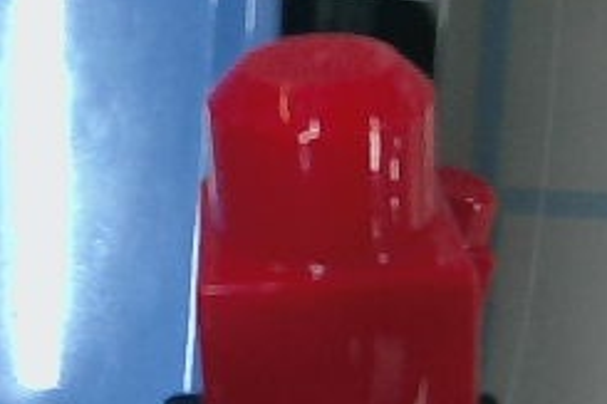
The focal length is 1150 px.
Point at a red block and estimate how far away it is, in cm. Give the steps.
Position in the image: (348, 263)
Endpoints: (199, 301), (478, 320)
Size in the image = √((478 − 199)² + (320 − 301)²) = 280 px
True size ≈ 3.3 cm
Depth = focal length × true size ÷ size in the image = 1150 × 3.3 ÷ 280 = 13.6 cm
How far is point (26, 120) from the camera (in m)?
0.40
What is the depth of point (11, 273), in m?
0.41
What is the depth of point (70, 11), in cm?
39.6
